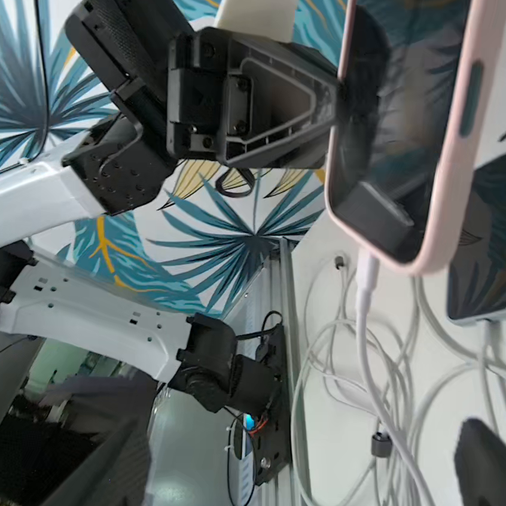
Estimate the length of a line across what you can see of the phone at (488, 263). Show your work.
Physical span ≈ 14.7 cm
Edges: (488, 162), (488, 319)
Apparent span = 319 - 162 = 157 px
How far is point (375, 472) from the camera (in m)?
0.34
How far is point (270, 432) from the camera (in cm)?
51.4
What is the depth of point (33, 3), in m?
0.58
